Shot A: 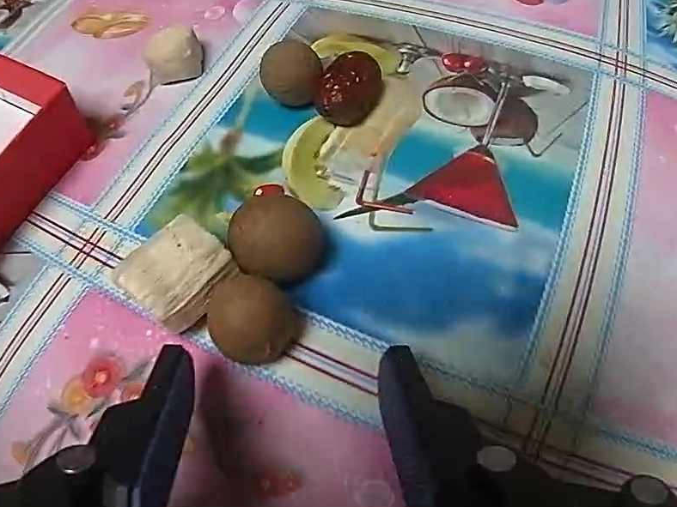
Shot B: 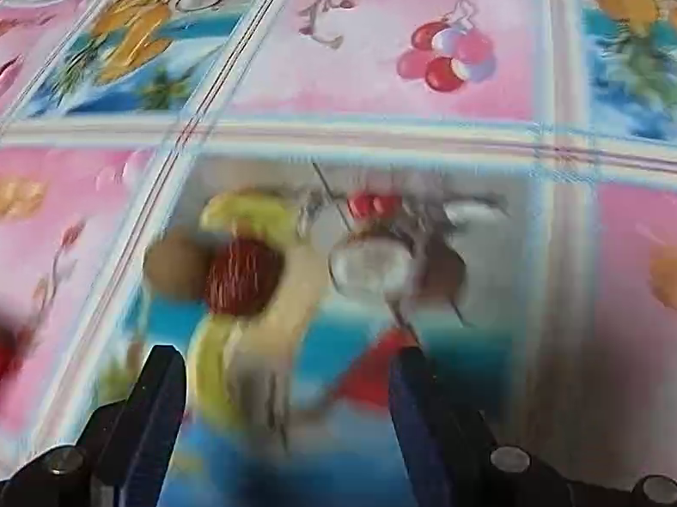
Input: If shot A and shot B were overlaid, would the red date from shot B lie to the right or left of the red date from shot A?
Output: left
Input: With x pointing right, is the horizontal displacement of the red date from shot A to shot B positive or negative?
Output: negative
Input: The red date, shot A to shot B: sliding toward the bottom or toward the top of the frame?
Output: toward the bottom
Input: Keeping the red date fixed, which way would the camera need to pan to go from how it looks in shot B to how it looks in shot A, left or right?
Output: left
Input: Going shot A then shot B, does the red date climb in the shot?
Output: no
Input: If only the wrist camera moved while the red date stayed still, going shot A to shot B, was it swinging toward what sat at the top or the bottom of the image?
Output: the top
